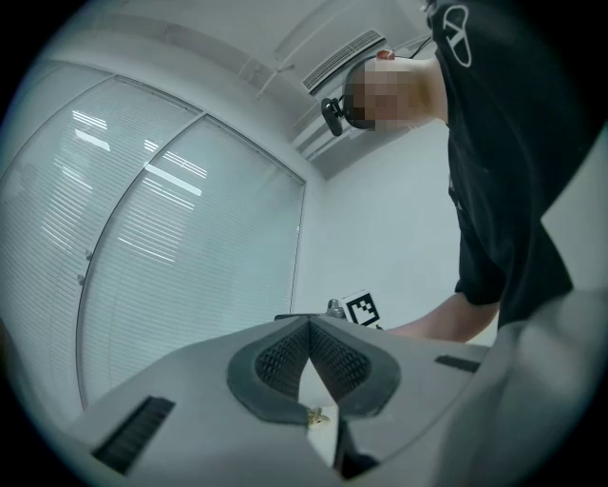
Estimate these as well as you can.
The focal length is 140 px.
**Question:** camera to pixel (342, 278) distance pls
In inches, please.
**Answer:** 40

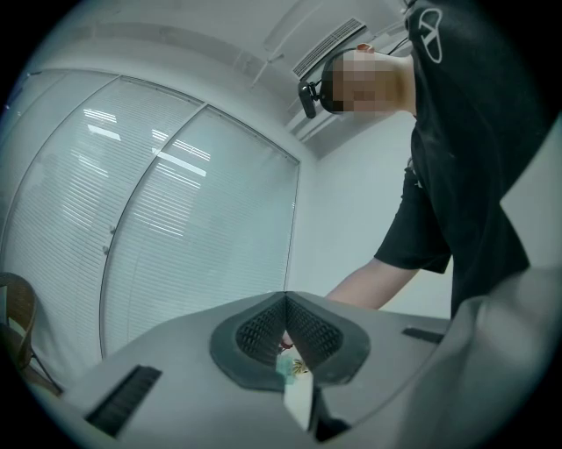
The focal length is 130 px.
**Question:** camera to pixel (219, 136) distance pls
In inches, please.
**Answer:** 35

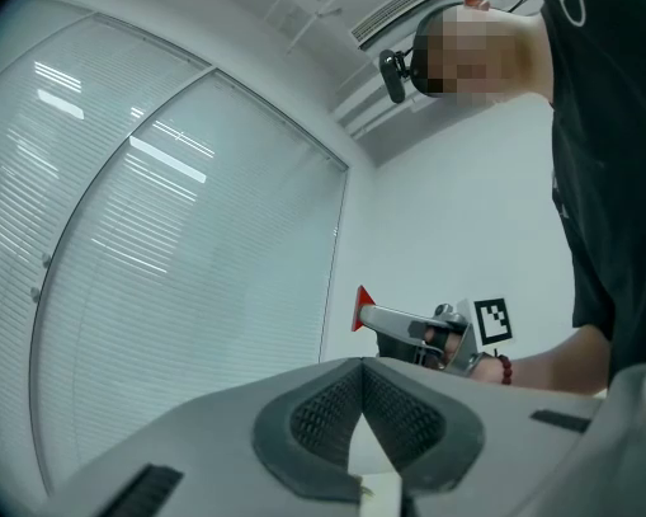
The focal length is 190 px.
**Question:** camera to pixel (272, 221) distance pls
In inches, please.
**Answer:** 35

